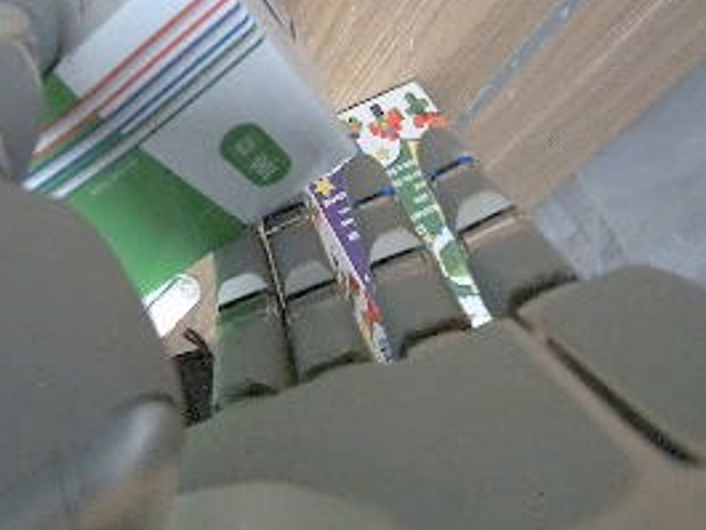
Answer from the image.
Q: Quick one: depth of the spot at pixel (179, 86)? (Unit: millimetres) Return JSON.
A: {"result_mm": 112}
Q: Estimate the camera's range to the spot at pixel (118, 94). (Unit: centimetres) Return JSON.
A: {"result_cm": 10.8}
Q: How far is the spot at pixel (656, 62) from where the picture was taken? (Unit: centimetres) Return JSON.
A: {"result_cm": 51.0}
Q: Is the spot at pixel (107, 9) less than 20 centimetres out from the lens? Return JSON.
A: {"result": true}
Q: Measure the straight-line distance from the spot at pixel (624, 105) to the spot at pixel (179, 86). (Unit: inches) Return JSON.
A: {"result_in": 20.3}
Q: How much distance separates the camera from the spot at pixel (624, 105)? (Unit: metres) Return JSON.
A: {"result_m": 0.547}
